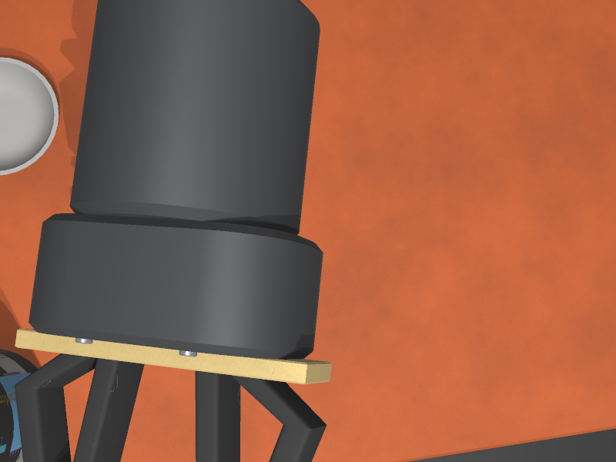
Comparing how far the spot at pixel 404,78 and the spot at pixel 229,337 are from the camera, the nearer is the spot at pixel 229,337.
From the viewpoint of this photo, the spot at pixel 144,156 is nine inches away.
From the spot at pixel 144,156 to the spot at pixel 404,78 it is sixteen inches.
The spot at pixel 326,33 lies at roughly twenty-three inches from the camera.
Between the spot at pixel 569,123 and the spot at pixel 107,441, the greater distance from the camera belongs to the spot at pixel 569,123.
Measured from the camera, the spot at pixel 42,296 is nine inches away.
